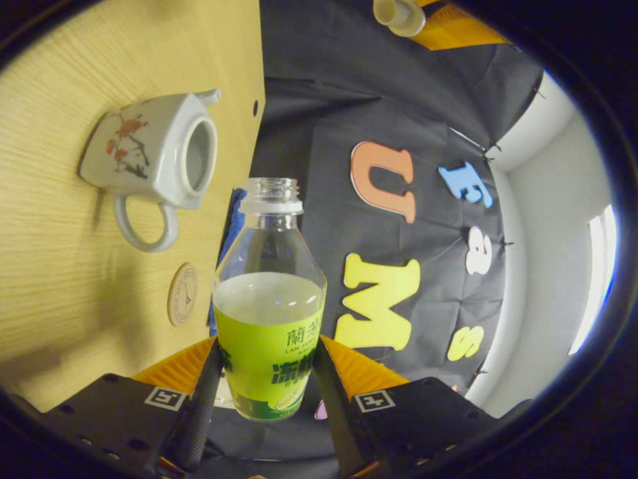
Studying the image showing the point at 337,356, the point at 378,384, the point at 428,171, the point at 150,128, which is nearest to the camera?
the point at 150,128

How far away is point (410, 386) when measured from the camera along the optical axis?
7.3 cm

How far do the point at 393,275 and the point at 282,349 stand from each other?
68.6 centimetres

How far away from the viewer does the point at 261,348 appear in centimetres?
9.7

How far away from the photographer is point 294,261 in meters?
0.108

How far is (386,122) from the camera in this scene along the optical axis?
84.8 cm

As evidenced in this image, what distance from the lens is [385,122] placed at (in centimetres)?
84.6

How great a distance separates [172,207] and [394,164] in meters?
0.874

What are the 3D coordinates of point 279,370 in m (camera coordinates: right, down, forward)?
(-0.017, 0.080, 0.103)

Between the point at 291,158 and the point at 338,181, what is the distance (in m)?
0.171

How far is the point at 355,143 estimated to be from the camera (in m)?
0.769

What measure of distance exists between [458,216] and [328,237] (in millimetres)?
658

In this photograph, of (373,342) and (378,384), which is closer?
(378,384)

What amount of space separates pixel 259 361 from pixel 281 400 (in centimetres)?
5.0

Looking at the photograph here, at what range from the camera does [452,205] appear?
0.885 meters

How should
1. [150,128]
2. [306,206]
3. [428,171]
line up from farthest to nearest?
[428,171] → [306,206] → [150,128]

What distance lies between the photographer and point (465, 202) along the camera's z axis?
36.69 inches

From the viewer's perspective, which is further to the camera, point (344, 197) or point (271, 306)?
point (344, 197)

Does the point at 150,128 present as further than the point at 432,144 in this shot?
No

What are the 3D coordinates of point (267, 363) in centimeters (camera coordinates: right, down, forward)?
(-2.3, 7.3, 10.0)

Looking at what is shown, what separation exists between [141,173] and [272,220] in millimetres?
63

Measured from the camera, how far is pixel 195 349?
0.339 feet

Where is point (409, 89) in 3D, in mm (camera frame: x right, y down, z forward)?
(415, -678, 683)
